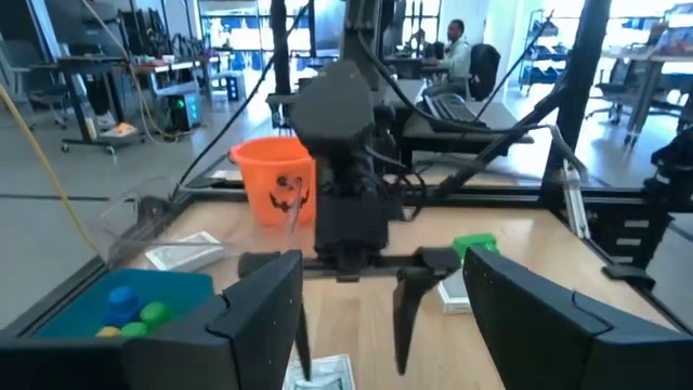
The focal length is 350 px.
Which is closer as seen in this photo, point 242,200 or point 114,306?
point 114,306

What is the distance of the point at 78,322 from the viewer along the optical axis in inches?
13.91

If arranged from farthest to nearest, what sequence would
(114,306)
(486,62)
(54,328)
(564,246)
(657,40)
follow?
(657,40) > (486,62) > (564,246) > (114,306) > (54,328)

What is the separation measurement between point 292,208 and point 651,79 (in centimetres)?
447.5

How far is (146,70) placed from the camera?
392.9 centimetres

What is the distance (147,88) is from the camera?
409.1 centimetres

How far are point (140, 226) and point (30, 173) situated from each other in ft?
11.92

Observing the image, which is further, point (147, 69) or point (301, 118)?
point (147, 69)

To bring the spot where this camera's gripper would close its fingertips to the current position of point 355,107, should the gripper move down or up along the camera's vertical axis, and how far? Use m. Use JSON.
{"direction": "up", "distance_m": 0.084}

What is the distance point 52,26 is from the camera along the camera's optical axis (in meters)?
3.71

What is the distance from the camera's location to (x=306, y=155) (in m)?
0.66

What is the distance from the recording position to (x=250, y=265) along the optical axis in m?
0.27

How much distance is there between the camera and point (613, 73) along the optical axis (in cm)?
430.2

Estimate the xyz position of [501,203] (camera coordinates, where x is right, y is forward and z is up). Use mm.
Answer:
(305, 700, -9)

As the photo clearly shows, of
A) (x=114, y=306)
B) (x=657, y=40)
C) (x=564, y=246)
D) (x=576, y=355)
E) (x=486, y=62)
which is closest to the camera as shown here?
(x=576, y=355)

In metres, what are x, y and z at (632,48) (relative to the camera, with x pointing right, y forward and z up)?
(2.872, 3.513, 1.524)

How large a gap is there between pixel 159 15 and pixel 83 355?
5.25 metres

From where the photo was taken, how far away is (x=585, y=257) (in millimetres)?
543

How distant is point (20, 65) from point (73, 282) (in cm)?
528.2

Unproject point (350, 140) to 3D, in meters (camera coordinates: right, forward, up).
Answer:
(0.001, 0.246, 0.041)

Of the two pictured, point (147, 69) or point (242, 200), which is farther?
point (147, 69)

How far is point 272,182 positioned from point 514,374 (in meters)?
0.51

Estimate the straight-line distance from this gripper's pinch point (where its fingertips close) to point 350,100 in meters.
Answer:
0.17

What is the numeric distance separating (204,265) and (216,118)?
4.71 m

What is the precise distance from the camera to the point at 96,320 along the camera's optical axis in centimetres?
37.2

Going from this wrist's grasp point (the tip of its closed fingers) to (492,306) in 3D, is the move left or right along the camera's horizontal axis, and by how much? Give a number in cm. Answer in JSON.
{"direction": "right", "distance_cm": 2.6}

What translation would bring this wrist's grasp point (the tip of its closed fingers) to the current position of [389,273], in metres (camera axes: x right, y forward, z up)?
(0.023, 0.186, -0.044)
